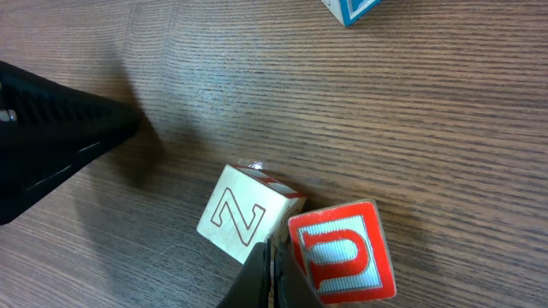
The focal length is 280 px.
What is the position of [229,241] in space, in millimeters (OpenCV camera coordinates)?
(-16, 33, 104)

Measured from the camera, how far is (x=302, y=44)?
0.441ft

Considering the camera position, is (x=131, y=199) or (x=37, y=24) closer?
(x=131, y=199)

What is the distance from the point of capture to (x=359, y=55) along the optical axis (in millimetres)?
124

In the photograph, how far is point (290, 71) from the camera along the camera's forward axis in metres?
0.14

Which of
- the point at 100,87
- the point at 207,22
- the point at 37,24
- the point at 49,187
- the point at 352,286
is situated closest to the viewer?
the point at 352,286

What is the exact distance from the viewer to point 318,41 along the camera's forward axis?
0.432ft

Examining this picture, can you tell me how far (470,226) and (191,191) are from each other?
0.13 meters

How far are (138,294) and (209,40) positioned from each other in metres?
0.15

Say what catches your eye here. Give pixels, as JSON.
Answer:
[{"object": "blue-faced cube", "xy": [351, 7]}]

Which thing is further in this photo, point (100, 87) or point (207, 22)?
point (100, 87)

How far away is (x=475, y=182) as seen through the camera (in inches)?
4.06

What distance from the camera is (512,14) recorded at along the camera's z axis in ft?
0.34

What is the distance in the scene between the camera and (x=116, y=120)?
14.9 centimetres

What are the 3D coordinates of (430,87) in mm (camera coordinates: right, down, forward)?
(65, -27, 112)

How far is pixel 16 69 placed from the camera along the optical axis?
12.8 cm

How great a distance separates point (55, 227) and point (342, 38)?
21.3 cm

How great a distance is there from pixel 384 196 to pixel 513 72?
0.07m
